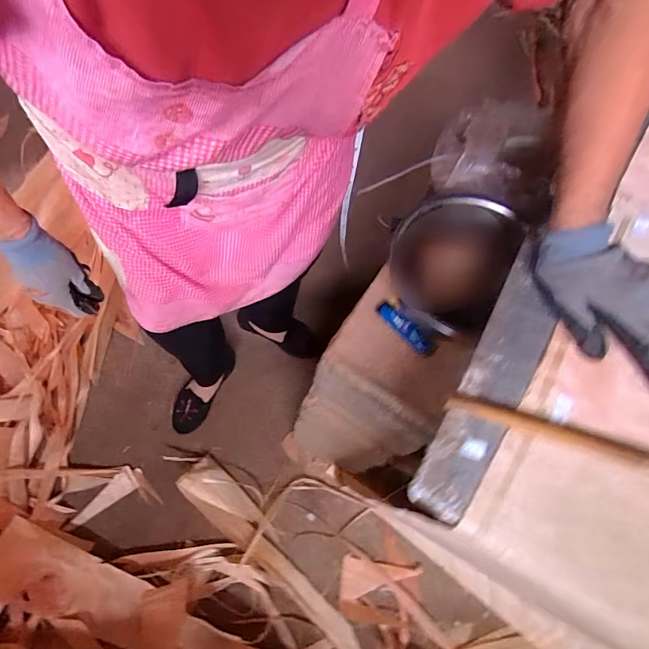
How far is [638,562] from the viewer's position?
1.116 feet

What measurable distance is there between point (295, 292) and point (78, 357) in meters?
0.625

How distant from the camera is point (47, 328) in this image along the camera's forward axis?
102.0 centimetres

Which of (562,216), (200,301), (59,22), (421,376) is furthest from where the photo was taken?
(200,301)

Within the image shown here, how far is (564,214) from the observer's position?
407 mm

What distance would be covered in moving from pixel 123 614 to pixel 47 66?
3.321 feet

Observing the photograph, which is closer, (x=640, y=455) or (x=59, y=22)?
(x=59, y=22)

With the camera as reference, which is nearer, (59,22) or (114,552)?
(59,22)

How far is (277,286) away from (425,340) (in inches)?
14.00

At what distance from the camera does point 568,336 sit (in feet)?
1.309

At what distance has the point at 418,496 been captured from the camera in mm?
330

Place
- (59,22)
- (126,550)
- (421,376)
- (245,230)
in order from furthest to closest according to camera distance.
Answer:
(126,550) → (245,230) → (421,376) → (59,22)

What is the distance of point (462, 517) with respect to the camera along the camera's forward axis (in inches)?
12.88

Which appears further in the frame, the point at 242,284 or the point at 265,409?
the point at 265,409

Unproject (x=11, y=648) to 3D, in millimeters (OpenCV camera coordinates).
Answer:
(-673, 695, 716)

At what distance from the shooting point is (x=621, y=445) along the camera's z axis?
36.3cm

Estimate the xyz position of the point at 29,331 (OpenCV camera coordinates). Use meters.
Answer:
(-0.846, 0.022, 1.045)

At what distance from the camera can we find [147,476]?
3.075ft

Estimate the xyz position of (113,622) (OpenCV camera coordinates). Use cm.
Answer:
(-46.8, 66.1, 76.9)

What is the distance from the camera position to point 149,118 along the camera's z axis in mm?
243

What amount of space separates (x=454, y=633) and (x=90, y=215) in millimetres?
1132

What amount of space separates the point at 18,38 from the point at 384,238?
91.3cm

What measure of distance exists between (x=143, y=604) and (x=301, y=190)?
0.926 m
